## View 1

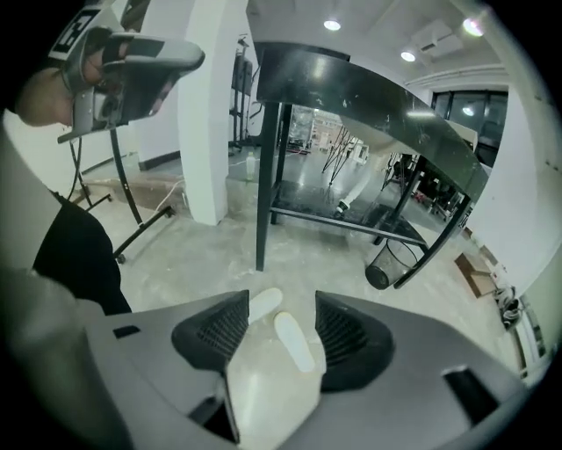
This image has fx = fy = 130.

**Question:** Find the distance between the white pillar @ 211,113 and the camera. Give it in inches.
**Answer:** 20 inches

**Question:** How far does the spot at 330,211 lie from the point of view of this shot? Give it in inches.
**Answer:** 25 inches

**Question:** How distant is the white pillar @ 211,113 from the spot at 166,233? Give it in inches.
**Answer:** 32 inches

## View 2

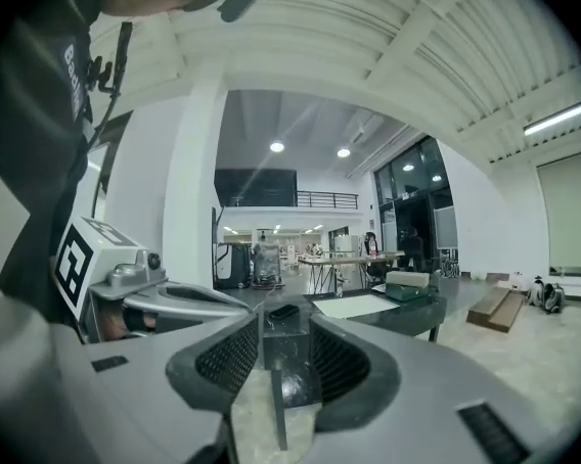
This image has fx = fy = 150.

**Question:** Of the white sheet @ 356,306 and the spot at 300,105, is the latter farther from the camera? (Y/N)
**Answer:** Y

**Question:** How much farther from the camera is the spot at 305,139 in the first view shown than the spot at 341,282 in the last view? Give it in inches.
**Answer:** 73 inches

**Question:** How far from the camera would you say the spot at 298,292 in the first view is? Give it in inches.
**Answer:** 25 inches

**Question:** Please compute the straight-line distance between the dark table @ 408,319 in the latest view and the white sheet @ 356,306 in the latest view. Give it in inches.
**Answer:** 11 inches

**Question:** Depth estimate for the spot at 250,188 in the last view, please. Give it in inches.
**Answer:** 256 inches

